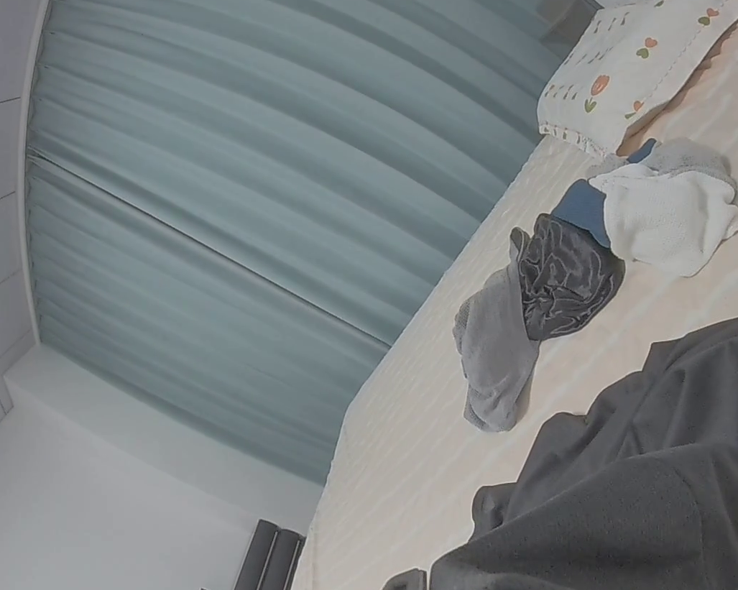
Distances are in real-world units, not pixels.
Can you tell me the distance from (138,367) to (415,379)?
2.413 meters

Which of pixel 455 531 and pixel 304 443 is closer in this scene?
pixel 455 531

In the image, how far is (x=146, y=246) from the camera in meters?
1.999

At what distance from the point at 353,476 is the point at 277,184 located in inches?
50.58

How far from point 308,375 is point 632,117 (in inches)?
79.06

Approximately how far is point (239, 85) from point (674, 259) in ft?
5.668

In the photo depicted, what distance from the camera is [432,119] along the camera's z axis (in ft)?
4.758

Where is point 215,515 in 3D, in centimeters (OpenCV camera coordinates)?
(-130.0, 169.9, 257.6)

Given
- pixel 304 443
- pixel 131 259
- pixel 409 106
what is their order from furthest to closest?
pixel 304 443, pixel 131 259, pixel 409 106

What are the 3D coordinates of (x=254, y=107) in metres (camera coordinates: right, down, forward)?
(-0.502, -0.817, 1.566)

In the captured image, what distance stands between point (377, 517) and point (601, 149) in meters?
0.882

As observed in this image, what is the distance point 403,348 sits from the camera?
1.393m

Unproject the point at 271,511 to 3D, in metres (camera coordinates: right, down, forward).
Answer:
(-0.792, 1.592, 2.490)

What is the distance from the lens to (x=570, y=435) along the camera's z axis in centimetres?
33.1

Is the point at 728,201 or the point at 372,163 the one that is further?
the point at 372,163

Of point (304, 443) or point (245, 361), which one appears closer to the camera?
point (245, 361)

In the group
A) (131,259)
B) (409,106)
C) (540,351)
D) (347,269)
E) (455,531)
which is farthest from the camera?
(131,259)

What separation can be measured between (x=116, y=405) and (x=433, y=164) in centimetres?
284.2

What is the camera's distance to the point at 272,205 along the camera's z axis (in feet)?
5.760

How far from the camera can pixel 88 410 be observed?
2.453m

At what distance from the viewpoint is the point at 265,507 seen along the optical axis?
8.175 feet

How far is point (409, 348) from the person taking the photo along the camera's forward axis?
1.295 metres

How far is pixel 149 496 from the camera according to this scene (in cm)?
248.3
